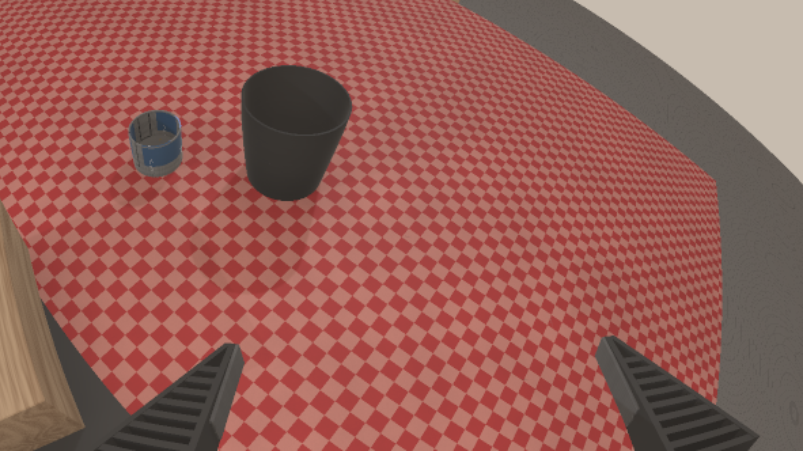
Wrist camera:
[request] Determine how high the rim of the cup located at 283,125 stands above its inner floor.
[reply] about 61 mm
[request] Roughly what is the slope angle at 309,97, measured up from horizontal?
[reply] about 84°
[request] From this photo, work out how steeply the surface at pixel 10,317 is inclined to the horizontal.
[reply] about 1°
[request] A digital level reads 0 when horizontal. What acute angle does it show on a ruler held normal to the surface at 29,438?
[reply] about 0°
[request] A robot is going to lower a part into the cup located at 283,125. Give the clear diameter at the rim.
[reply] about 64 mm
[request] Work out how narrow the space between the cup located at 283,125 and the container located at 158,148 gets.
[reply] about 42 mm
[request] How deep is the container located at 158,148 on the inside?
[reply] about 22 mm
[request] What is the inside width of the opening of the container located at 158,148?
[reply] about 33 mm
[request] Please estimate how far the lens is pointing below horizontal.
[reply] about 49°
